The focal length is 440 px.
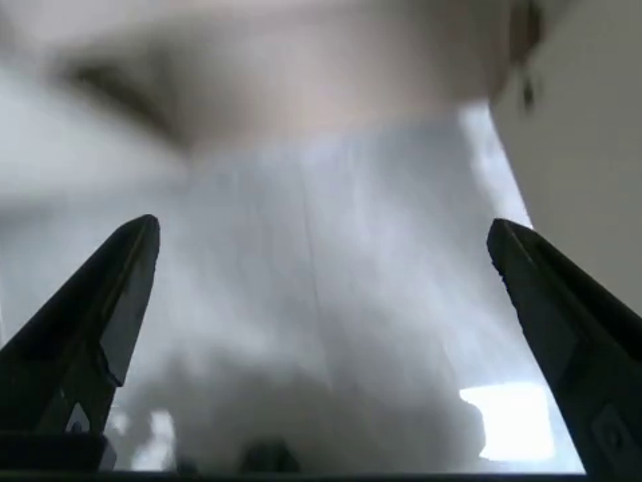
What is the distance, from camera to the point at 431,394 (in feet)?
2.19

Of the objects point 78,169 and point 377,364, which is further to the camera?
point 377,364

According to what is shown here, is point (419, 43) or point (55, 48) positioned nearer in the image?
point (55, 48)

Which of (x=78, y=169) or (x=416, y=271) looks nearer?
(x=78, y=169)

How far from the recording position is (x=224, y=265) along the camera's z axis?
0.71m

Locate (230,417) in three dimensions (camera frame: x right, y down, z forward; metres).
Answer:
(-0.144, 0.281, 0.693)

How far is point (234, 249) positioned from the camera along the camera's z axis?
0.70 meters

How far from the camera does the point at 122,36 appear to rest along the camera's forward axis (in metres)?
0.28

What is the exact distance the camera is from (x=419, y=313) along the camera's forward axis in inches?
26.54

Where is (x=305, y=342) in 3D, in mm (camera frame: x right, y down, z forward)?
(-25, 158, 687)

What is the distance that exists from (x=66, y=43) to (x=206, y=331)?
0.51 meters

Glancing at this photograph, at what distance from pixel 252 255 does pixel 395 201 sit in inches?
9.46

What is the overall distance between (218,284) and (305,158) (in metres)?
0.25

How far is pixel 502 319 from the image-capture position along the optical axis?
667mm

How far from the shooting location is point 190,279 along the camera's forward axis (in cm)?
71.1

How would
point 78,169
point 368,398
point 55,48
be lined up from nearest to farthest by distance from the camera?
point 55,48 < point 78,169 < point 368,398

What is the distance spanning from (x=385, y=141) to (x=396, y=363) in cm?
34.1

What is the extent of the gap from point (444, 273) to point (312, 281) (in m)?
0.20

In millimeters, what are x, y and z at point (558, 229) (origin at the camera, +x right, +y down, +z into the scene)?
(253, -12, 482)

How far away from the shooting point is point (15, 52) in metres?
0.28

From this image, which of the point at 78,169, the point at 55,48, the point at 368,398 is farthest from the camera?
the point at 368,398

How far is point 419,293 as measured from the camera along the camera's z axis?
67.6 centimetres

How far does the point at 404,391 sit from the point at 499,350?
0.15 metres
